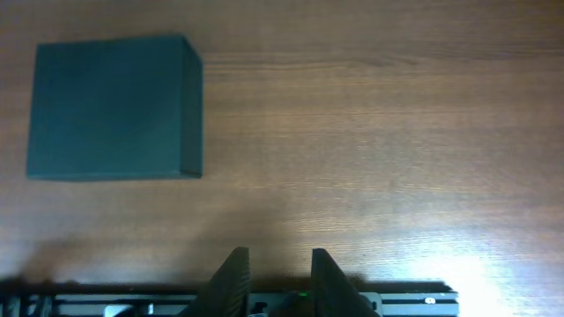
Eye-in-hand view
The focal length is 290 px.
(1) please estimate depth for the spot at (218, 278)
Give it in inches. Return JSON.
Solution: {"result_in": 2.8}
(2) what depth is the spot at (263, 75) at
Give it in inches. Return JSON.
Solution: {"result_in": 17.4}
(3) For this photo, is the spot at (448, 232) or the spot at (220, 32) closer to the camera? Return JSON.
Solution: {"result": "spot at (448, 232)"}
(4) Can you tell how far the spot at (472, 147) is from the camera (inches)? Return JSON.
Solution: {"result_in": 16.0}
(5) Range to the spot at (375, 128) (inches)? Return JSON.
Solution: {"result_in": 16.5}
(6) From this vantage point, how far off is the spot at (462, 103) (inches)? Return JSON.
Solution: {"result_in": 16.3}
